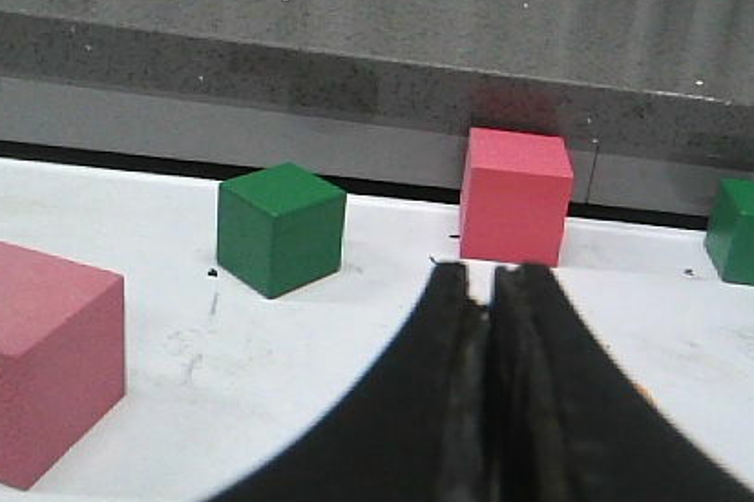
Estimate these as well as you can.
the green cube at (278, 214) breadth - 6.4 centimeters.
